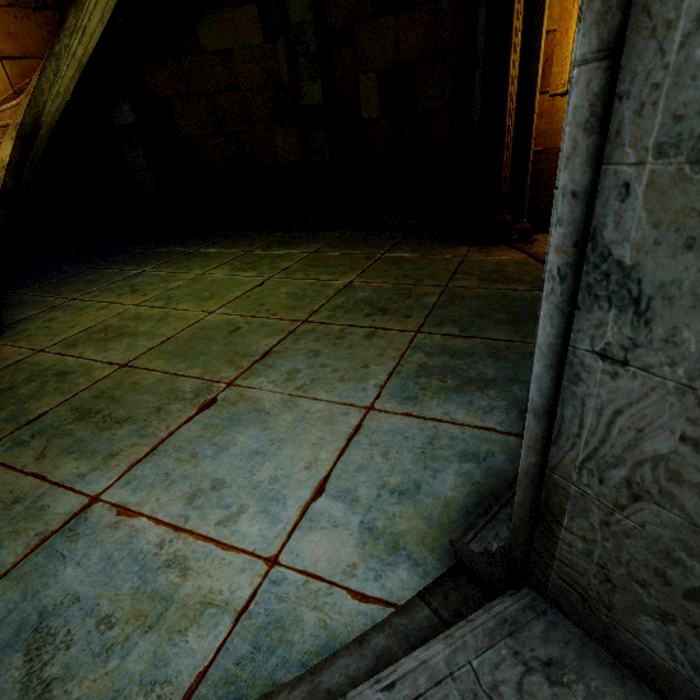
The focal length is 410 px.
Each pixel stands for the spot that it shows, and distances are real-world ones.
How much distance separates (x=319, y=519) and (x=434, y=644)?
32.7 inches

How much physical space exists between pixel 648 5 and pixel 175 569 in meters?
2.19

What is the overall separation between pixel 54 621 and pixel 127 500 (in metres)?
0.60

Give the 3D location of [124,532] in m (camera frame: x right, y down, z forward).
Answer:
(-1.07, 0.87, 1.96)

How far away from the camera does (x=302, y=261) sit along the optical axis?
228 inches

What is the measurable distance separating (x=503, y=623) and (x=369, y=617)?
20.6 inches

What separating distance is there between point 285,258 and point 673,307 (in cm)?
564

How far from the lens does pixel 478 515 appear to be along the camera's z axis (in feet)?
5.57

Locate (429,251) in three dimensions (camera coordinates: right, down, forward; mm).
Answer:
(1102, -1347, 5601)

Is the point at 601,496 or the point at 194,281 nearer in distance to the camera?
the point at 601,496

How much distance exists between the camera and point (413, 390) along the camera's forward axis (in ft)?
8.98

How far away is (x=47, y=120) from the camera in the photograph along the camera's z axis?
16.7 feet

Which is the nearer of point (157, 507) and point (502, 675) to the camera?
point (502, 675)

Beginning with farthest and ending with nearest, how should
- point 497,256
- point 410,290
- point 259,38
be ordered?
1. point 259,38
2. point 497,256
3. point 410,290

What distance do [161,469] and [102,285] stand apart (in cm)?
437

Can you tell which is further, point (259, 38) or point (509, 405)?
point (259, 38)

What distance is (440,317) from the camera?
3.70 metres

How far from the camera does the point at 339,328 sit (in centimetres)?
371

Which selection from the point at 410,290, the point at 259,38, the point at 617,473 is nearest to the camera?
the point at 617,473

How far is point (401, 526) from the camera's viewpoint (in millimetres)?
1810

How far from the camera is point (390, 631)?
1409 mm

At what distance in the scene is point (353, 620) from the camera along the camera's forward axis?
1484 millimetres

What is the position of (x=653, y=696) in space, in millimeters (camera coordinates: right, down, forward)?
(766, 875, 985)
